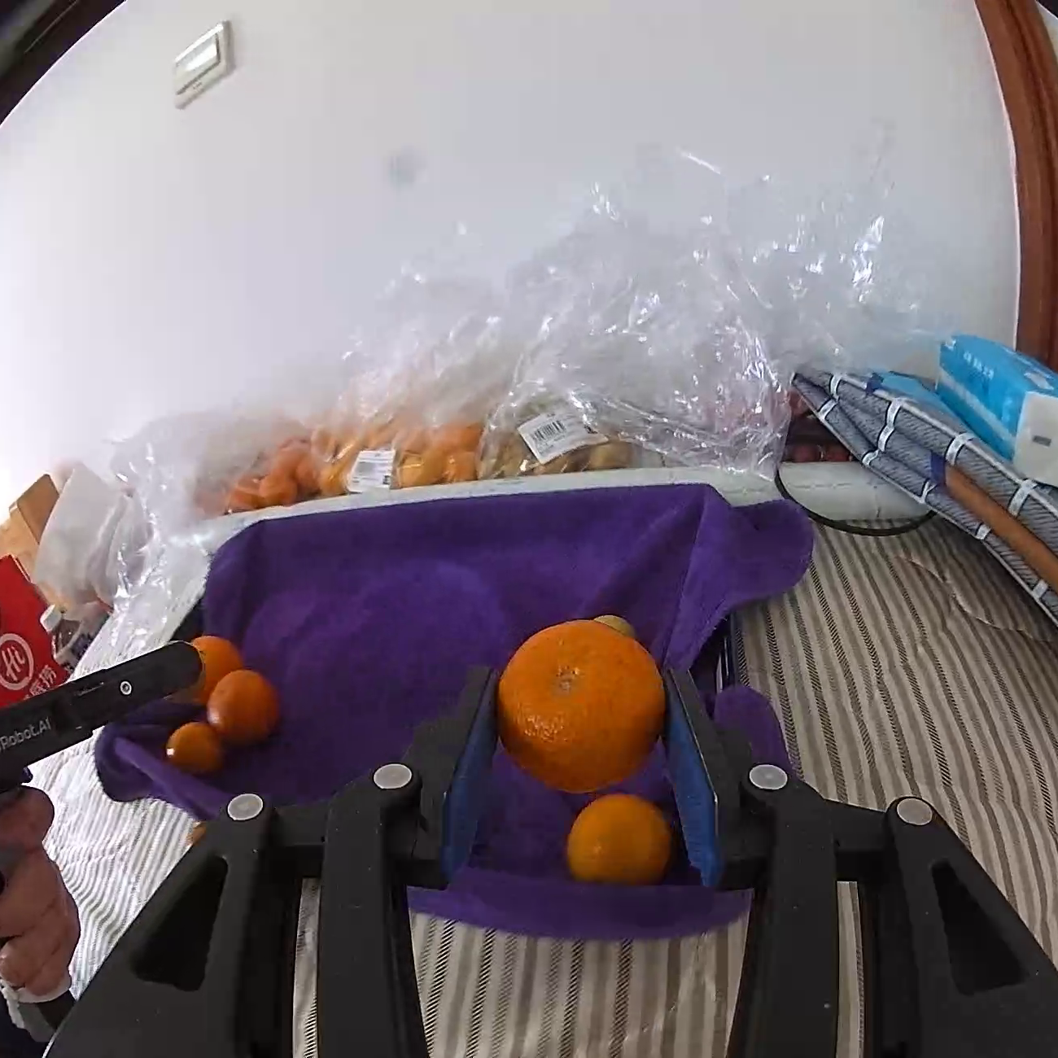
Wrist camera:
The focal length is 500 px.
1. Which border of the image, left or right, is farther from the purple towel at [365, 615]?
right
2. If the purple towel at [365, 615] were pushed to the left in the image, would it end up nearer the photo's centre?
no
